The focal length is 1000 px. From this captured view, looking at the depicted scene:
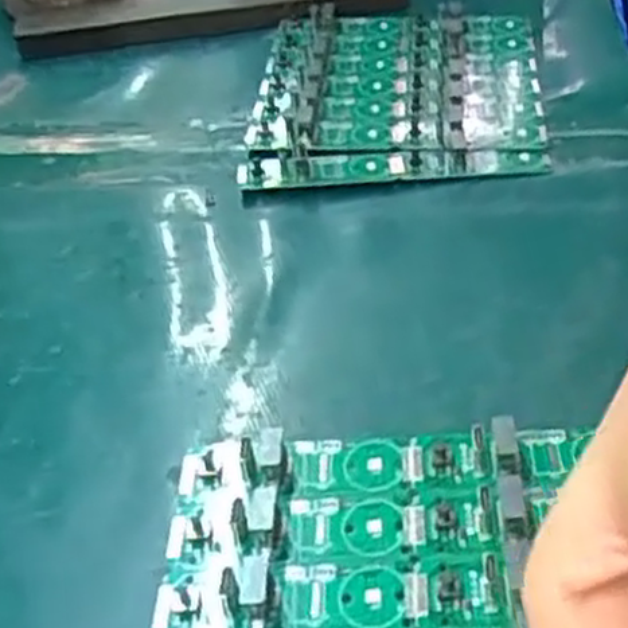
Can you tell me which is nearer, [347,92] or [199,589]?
[199,589]

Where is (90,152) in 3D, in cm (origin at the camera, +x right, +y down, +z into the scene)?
(-10.3, -7.6, 47.6)

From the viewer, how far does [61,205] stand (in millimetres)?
444

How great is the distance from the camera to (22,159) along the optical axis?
47.2 centimetres

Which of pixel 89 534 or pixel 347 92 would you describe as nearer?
pixel 89 534

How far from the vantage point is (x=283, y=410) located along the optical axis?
1.145ft

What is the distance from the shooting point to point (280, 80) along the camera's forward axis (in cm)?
48.6

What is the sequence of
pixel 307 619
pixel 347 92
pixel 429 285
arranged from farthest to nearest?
pixel 347 92 → pixel 429 285 → pixel 307 619

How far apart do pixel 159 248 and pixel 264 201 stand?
0.05 meters

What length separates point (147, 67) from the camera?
0.53 meters

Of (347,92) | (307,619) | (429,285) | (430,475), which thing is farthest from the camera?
(347,92)

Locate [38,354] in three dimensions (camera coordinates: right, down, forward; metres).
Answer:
(-0.099, 0.013, 0.382)

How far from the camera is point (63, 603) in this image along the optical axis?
30.8cm

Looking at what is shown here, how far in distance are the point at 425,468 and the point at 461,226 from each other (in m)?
0.14

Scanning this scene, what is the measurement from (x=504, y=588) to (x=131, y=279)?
0.656ft

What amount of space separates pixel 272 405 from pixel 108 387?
0.195ft

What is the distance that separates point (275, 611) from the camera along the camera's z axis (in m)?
0.28

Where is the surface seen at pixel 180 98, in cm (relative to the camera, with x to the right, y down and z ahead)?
(-6.6, -10.8, 50.3)

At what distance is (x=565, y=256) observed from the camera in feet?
1.27

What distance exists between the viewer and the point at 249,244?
41.4cm

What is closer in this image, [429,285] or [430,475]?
[430,475]

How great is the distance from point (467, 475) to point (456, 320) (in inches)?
3.38

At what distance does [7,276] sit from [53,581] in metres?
0.14
